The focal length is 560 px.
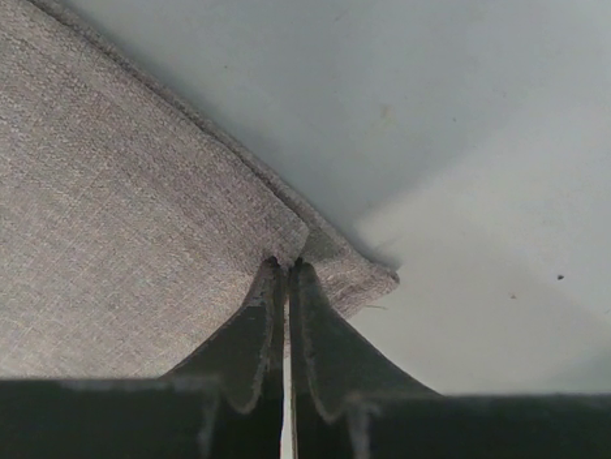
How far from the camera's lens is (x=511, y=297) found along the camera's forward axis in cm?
15.3

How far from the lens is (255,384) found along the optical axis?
7.6 cm

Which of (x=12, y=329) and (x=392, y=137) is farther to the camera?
(x=12, y=329)

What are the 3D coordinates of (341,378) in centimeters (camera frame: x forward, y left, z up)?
(7.7, -0.5, -2.0)

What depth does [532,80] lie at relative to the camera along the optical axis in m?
0.113

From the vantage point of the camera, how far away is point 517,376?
0.574ft

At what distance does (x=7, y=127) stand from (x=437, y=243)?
0.114m

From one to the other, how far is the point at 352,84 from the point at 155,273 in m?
0.088

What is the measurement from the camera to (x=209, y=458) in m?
0.034

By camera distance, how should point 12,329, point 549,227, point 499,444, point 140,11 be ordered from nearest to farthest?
point 499,444 → point 140,11 → point 549,227 → point 12,329

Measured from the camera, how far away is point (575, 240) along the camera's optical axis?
137 mm

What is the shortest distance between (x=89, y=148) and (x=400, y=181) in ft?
0.260

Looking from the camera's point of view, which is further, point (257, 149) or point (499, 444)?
point (257, 149)

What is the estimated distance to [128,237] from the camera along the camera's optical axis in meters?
0.163

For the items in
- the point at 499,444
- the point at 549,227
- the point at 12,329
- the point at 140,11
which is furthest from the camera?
the point at 12,329

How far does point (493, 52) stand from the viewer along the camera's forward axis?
0.110 meters

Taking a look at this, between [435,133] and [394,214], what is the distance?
0.082 feet

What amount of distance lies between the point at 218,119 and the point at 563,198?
3.23 inches

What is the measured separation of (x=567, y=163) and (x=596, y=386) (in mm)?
84

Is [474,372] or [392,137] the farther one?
[474,372]

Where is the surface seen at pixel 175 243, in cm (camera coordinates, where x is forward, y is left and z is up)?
(16.1, 3.8, -0.4)

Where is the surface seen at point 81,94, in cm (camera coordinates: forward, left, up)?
(13.1, 5.3, 3.2)

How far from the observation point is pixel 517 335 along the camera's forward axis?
0.535 ft
